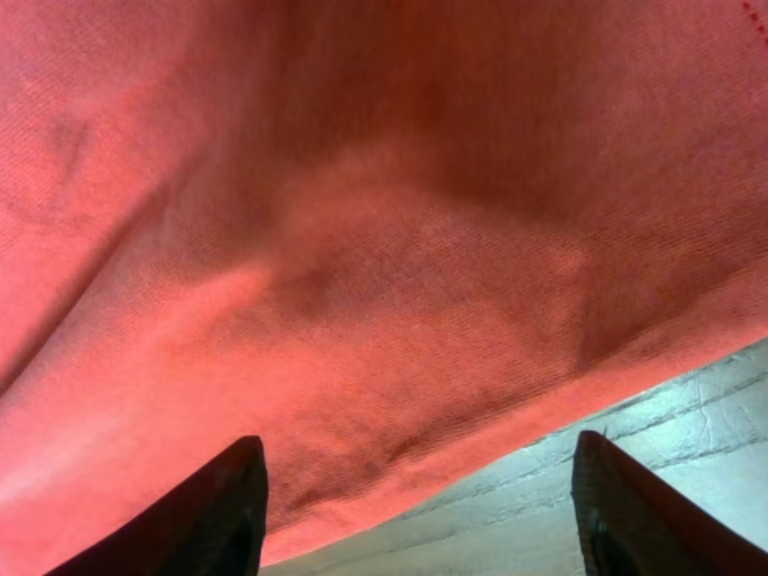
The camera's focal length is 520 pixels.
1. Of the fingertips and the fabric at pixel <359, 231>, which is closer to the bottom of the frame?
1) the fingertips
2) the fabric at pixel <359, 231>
1
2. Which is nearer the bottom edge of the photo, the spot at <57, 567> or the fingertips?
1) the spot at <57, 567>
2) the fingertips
1
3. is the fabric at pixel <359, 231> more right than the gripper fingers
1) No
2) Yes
1
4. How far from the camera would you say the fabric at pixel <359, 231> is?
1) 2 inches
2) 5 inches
2
